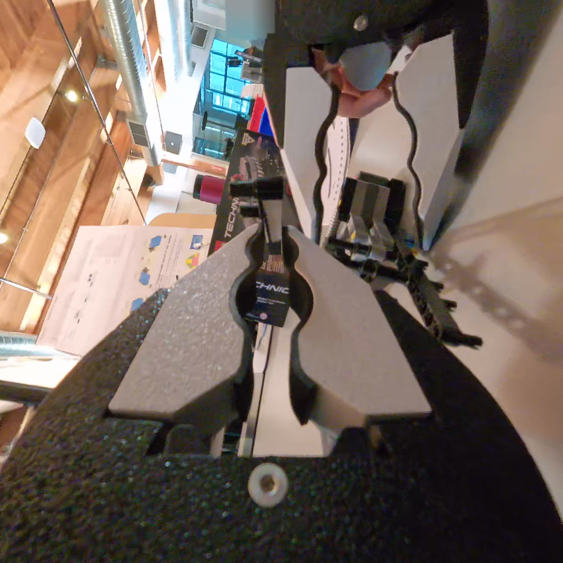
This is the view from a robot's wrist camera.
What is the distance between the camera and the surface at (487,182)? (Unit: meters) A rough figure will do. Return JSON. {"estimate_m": 0.15}
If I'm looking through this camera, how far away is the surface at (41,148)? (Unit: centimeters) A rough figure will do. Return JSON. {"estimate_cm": 399}
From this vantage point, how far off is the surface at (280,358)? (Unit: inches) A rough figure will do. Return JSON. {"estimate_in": 20}
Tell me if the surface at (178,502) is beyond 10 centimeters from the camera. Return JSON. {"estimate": false}
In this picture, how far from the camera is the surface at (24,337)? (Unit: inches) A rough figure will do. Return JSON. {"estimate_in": 130}
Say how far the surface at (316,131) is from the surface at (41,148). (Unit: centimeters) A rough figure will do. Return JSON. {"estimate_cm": 521}
